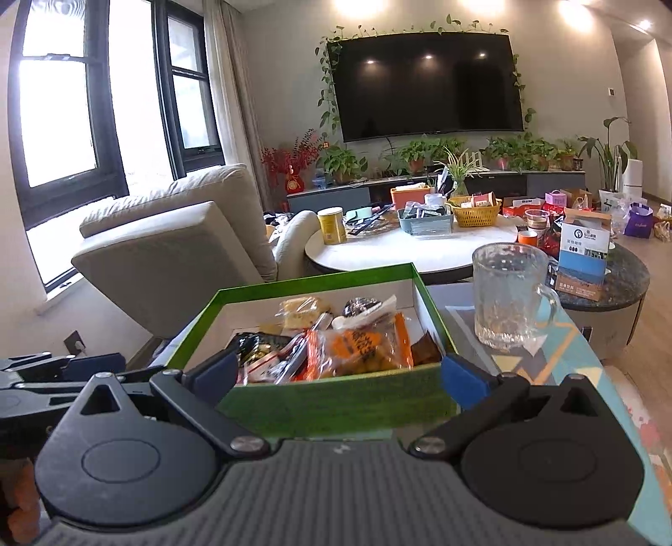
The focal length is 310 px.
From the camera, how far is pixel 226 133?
7.022ft

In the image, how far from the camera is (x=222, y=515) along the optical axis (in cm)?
3.6

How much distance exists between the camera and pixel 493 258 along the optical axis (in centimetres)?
31.8

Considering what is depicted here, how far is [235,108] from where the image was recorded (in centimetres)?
212.7

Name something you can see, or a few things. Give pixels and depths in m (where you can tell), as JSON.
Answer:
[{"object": "yellow canister", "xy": [332, 226], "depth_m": 1.068}, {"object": "windows", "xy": [59, 114]}, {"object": "blue-grey tray", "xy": [426, 221], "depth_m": 0.965}, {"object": "yellow woven basket", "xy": [477, 214], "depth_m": 0.986}]

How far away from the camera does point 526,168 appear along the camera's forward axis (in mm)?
2160

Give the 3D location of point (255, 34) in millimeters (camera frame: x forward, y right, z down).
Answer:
(2090, -752, -2207)

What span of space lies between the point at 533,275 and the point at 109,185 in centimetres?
170.2

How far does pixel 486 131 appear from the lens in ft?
7.290

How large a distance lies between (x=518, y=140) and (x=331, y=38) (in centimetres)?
181.1

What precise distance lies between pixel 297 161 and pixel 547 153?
2.162m

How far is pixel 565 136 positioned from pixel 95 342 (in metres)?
3.608

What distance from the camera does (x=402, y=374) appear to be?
0.225 metres

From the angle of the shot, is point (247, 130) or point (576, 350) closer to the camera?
point (576, 350)

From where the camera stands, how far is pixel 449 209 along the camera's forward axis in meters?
1.017

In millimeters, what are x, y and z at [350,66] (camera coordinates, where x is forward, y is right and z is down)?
(2133, 86, -1749)

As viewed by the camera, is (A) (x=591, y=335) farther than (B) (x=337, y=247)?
No

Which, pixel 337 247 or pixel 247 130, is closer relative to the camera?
pixel 337 247
